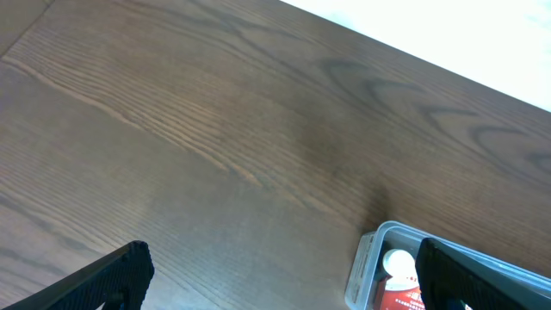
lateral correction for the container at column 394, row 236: Right
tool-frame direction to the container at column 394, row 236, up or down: Down
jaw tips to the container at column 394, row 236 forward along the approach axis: 20 cm
